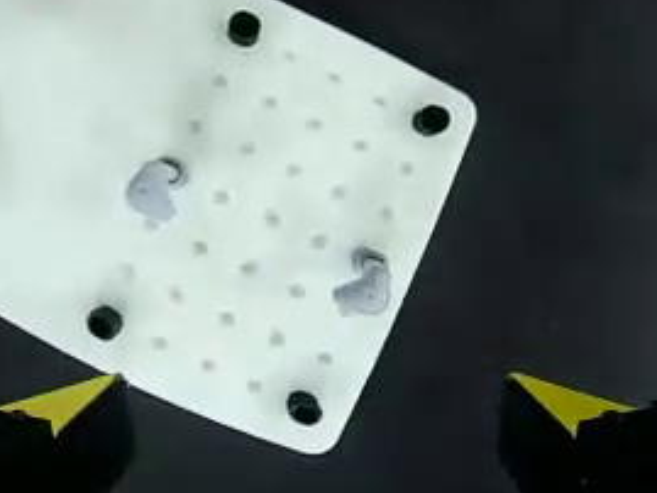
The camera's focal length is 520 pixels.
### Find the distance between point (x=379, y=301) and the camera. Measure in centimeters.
16.4 centimeters

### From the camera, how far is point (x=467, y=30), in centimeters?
20.8 centimeters

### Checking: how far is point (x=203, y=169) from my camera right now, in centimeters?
18.4 centimeters

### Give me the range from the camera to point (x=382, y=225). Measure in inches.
7.8 inches

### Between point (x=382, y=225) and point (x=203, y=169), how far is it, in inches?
2.8 inches

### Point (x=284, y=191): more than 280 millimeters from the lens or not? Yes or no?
no

